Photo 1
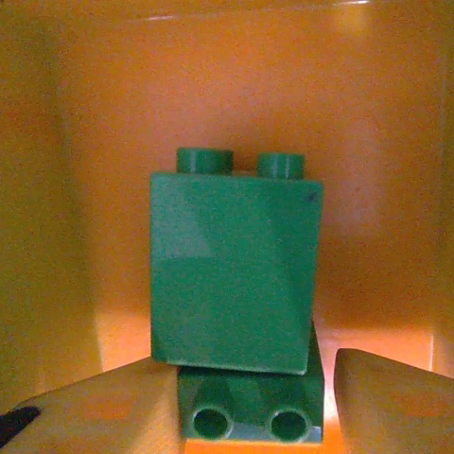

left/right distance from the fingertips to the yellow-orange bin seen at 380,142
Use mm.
Right by 29 millimeters.

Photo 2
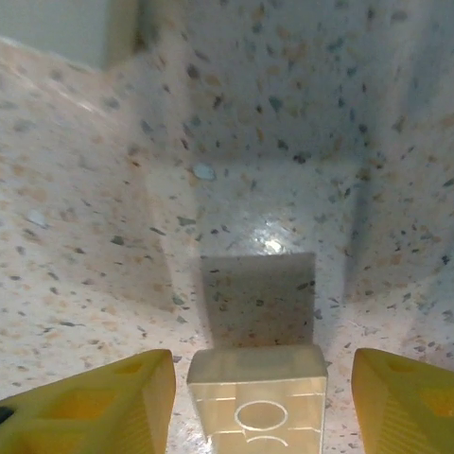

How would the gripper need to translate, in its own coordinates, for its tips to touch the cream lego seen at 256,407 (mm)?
Left by 2 millimeters; down by 7 millimeters; back by 6 millimeters.

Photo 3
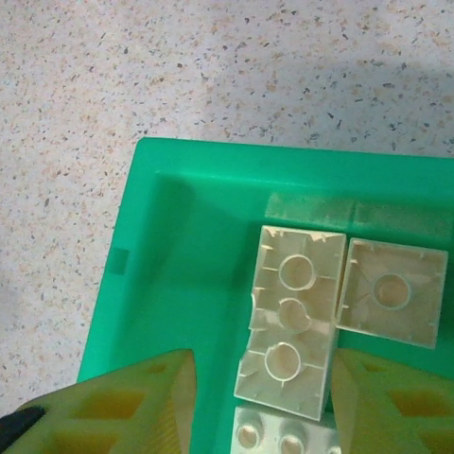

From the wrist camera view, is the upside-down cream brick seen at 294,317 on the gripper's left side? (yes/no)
No.

